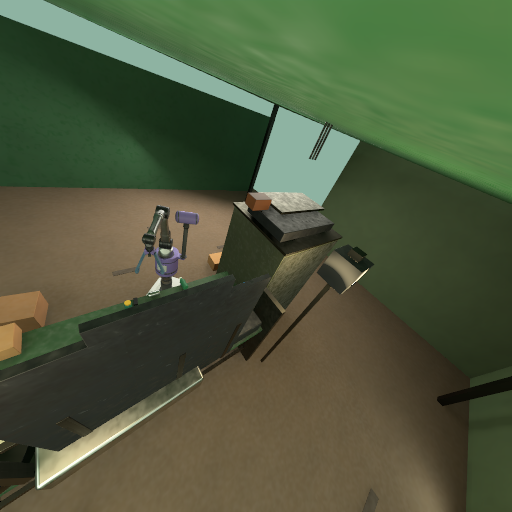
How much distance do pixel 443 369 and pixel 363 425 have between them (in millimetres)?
2736

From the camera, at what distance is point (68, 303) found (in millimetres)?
2569

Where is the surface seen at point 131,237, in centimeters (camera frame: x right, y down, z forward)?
(-258.4, -38.4, 381.8)

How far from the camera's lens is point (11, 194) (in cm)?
364.6

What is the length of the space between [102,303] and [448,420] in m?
5.876

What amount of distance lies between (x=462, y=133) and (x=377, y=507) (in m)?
3.641

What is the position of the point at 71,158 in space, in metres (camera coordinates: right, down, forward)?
(-4.045, -2.138, 4.034)

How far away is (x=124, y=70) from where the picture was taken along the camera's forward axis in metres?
3.652

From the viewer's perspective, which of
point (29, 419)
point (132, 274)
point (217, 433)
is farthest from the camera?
point (132, 274)

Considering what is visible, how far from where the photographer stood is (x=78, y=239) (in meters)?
3.378

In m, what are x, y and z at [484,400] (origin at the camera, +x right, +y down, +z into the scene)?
(4.095, 2.589, 3.297)

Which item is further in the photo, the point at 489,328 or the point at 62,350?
the point at 489,328

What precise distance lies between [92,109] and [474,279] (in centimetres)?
833.7

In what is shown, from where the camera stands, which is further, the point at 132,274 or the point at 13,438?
the point at 132,274

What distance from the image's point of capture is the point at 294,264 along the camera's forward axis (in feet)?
7.133

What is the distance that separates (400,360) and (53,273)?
6323mm

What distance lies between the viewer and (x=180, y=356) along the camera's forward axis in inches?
46.09

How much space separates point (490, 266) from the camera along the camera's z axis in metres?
3.409

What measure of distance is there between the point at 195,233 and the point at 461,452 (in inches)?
239.15

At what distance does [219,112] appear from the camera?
5140 millimetres

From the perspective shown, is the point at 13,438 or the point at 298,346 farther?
the point at 298,346

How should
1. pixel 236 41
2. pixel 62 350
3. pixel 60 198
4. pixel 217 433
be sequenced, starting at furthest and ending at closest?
pixel 60 198 > pixel 217 433 > pixel 62 350 > pixel 236 41

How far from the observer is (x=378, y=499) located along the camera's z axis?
2.105 meters
